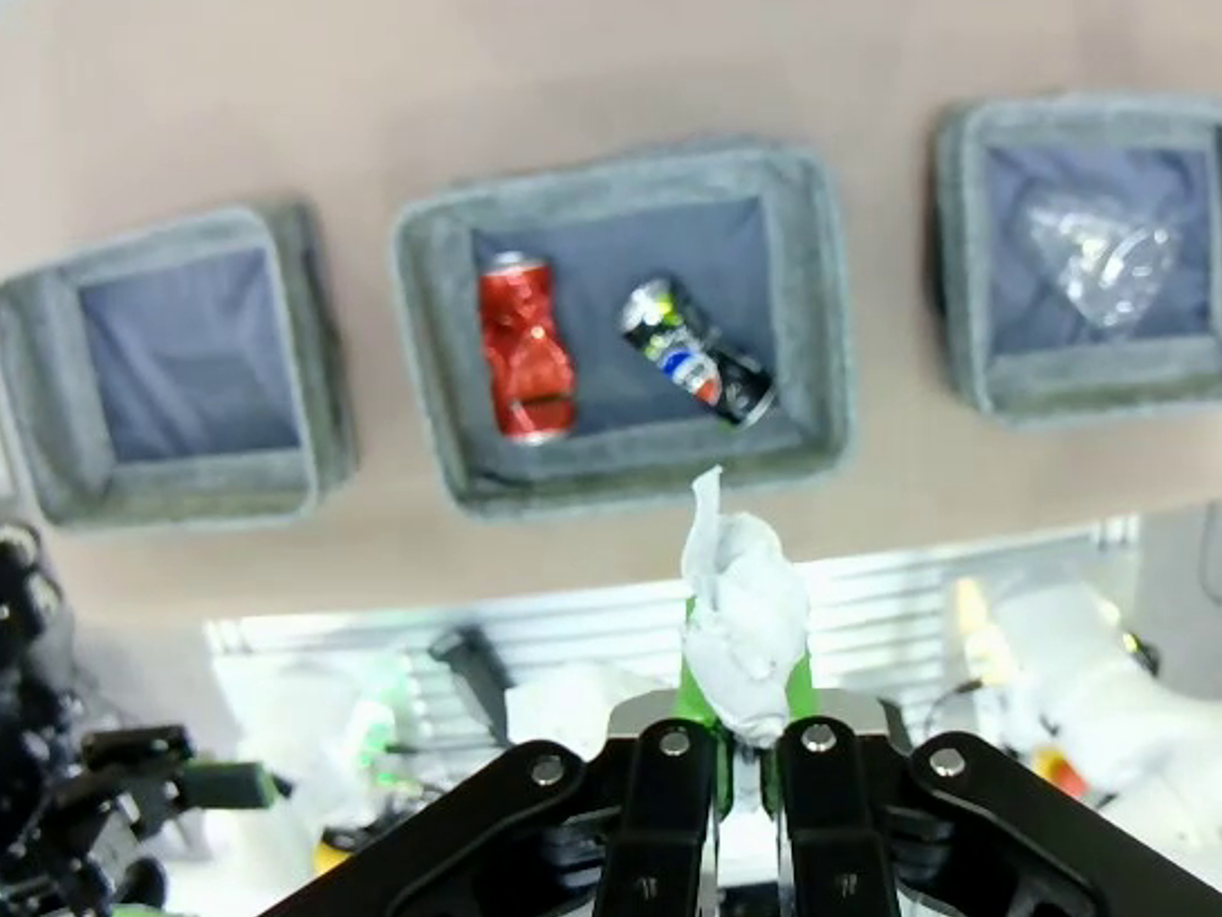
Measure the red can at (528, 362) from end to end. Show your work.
Real size ≈ 13.0 cm
Edges: (511, 255), (542, 441)
Size in pixels = √((542 − 511)² + (441 − 255)²) = 189 px
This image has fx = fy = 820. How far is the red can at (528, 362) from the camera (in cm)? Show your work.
Depth = focal length × real size ÷ size in pixels = 820 × 13.0 ÷ 189 = 56.4 cm
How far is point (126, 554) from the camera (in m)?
0.640
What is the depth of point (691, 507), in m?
0.638
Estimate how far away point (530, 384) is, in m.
0.557
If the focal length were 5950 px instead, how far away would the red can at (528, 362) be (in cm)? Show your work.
Depth = focal length × real size ÷ size in pixels = 5950 × 13.0 ÷ 189 = 409.3 cm
